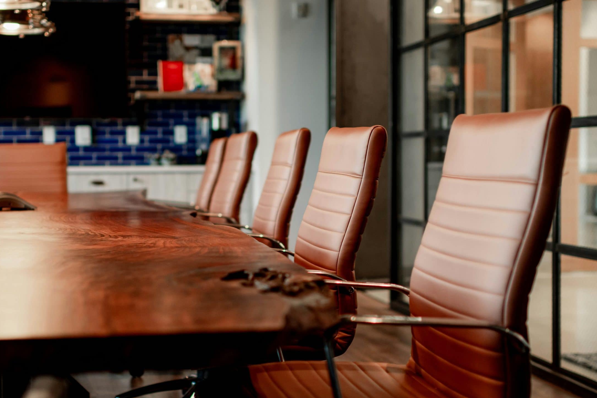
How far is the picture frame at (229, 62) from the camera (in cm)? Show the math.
Endpoints: (227, 40), (227, 80)
Real size ≈ 37.1 cm
Size in pixels = 80 − 40 = 40 px
Focal length ≈ 630 px
Depth = focal length × real size / size in pixels = 630 × 37.1 / 40 = 584.3 cm
